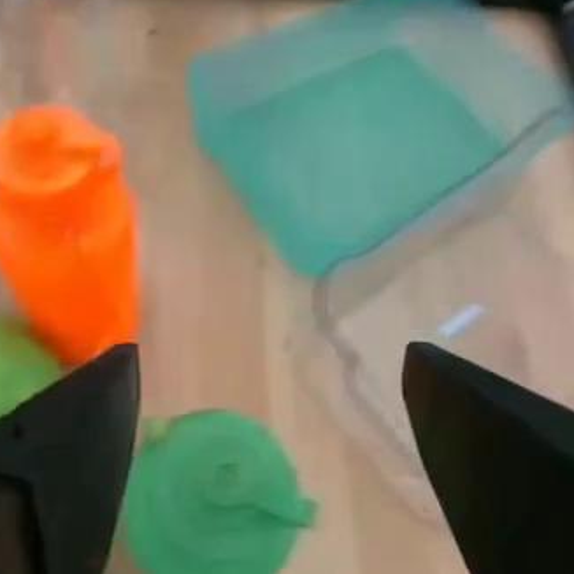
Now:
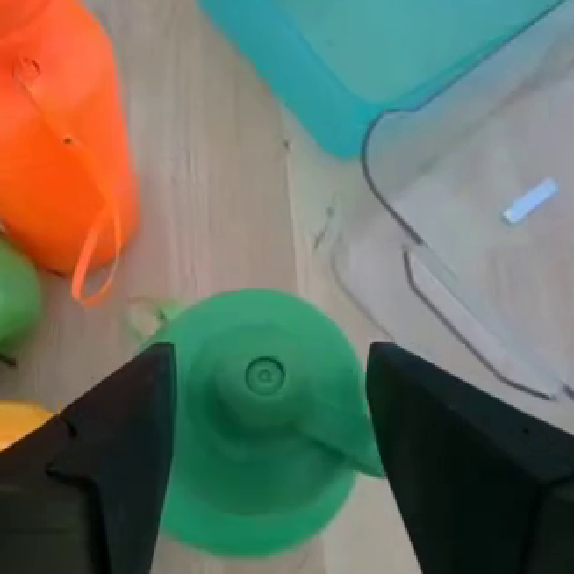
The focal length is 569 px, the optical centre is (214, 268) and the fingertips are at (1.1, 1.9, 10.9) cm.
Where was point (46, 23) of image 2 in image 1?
[93, 201]
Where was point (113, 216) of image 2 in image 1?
[123, 325]
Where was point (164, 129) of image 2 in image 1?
[163, 242]
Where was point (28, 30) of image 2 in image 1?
[81, 208]
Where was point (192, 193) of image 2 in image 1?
[186, 296]
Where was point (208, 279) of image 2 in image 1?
[193, 376]
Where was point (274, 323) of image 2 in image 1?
[238, 437]
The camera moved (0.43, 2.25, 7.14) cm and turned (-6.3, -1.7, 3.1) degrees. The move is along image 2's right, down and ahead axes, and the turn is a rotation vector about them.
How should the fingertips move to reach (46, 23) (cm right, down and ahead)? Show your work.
Match in image 1: (93, 201)
Lens distortion: small
Without the rotation = (93, 201) rotated by (6.3, 1.7, -3.1) degrees = (103, 143)
Disparity in y = 143 - 23 = 120 px
Pixels from centre = 143 - 268 = -125 px
Depth = (focal length * move down - pixels from centre * move ahead) / disparity = (569 * 2.25 - (-125) * 7.14) / 120 = (1280.25 - (-892.5)) / 120 = 2172.75 / 120 = 18.1 cm
Right of the camera = (x - centre x) * depth / focal length = (46 - 214) * 18.1 / 569 = -5.3 cm
Down from the camera = (y - centre y) * depth / focal length = (23 - 268) * 18.1 / 569 = -7.8 cm
From the fingertips = (right, down, depth) - fingertips = (-5.3, -7.8, 18.1) - (1.1, 1.9, 10.9) = (-6.4, -9.7, 7.2) cm
Would closing now pinch that exact spot? no
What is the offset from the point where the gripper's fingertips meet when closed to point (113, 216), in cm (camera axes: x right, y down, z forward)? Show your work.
Match in image 1: (123, 325)
Lens distortion: small
Without the rotation = (123, 325) rotated by (6.3, 1.7, -3.1) degrees = (142, 266)
Disparity in y = 266 - 216 = 50 px
Pixels from centre = 266 - 268 = -2 px
Depth = (focal length * move down - pixels from centre * move ahead) / disparity = (569 * 2.25 - (-2) * 7.14) / 50 = (1280.25 - (-14.28)) / 50 = 1294.53 / 50 = 25.9 cm
Right of the camera = (x - centre x) * depth / focal length = (113 - 214) * 25.9 / 569 = -4.6 cm
Down from the camera = (y - centre y) * depth / focal length = (216 - 268) * 25.9 / 569 = -2.4 cm
From the fingertips = (right, down, depth) - fingertips = (-4.6, -2.4, 25.9) - (1.1, 1.9, 10.9) = (-5.7, -4.3, 15.0) cm
Would closing now pinch that exact spot? no
